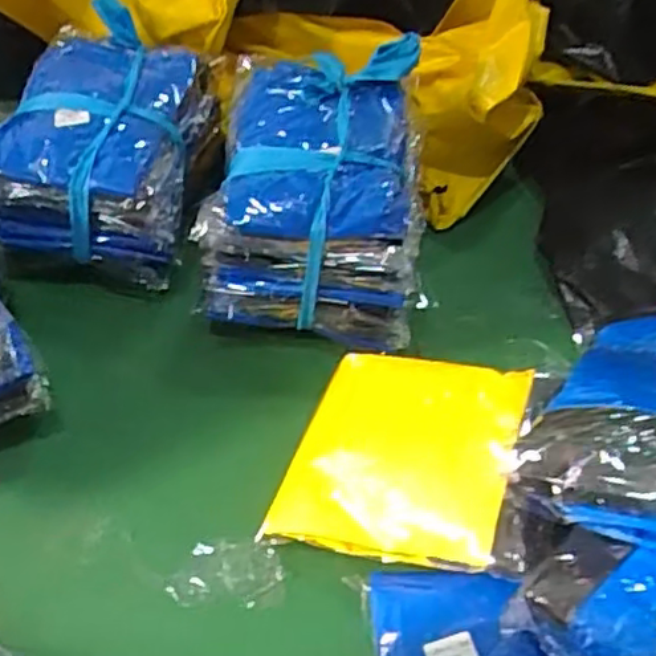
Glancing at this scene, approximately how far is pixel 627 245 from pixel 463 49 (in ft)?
1.15

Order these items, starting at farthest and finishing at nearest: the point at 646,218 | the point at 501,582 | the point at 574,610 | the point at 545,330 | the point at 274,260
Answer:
1. the point at 646,218
2. the point at 545,330
3. the point at 274,260
4. the point at 501,582
5. the point at 574,610

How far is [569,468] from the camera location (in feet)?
2.05

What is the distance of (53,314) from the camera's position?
99.9 centimetres

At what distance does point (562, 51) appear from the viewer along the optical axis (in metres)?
1.28

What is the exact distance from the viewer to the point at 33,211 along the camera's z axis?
2.945ft

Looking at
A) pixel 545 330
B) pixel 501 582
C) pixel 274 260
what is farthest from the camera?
pixel 545 330

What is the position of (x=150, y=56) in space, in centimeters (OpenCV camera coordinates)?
(-21.8, -33.4, 95.7)

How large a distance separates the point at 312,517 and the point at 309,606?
0.08 meters

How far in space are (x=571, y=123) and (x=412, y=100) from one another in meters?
0.24

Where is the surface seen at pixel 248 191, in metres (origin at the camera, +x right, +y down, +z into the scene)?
(-0.088, -0.150, 0.871)

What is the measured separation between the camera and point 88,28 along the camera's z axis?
3.311 feet

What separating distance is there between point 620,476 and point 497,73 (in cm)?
61.0

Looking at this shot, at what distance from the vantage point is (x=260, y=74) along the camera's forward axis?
1.00 m

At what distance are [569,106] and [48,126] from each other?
729mm

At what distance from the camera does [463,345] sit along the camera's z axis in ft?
3.14

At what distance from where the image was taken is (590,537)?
2.180 feet

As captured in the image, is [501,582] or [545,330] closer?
[501,582]

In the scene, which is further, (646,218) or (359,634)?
(646,218)

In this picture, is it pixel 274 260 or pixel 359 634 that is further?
pixel 274 260

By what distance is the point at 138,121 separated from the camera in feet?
2.94

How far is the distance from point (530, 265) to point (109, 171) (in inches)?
21.38

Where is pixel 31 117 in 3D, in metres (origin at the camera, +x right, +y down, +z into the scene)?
(-0.341, -0.242, 0.890)
